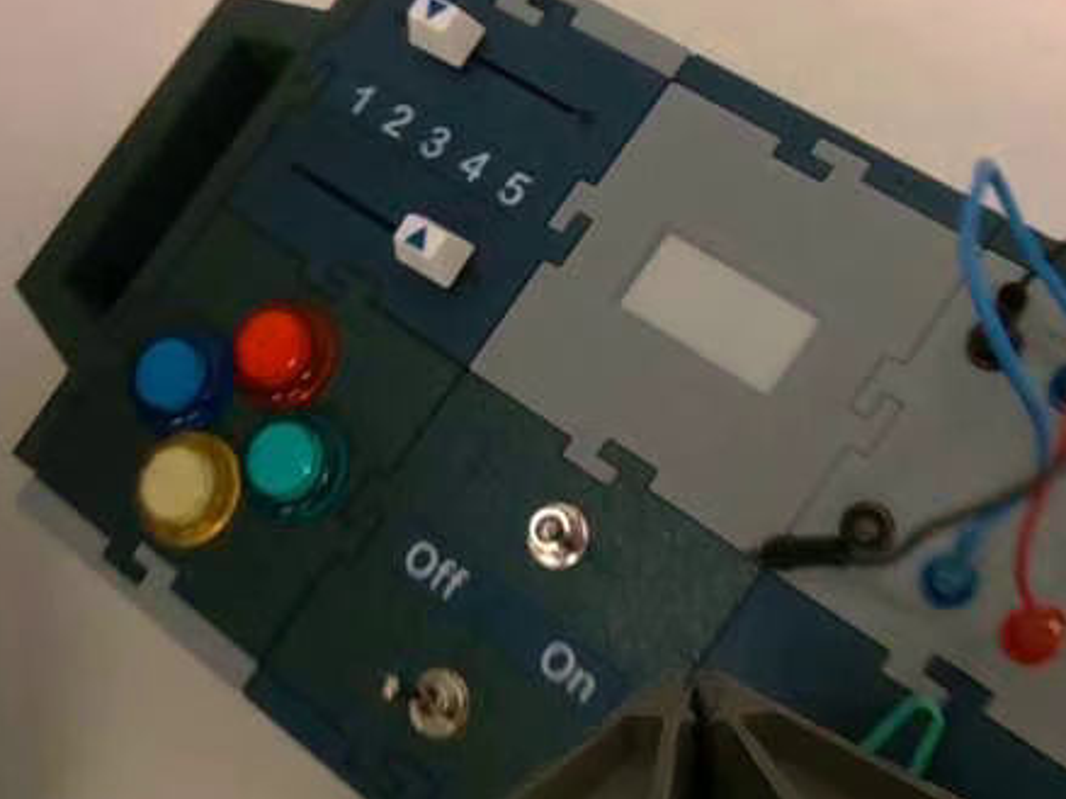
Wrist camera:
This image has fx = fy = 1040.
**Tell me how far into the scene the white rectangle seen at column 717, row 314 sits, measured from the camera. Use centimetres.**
Measured from the camera, the white rectangle seen at column 717, row 314 is 27.3 centimetres away.

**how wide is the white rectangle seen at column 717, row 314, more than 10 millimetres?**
yes

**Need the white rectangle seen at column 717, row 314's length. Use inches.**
The overall length of the white rectangle seen at column 717, row 314 works out to 1.9 inches.

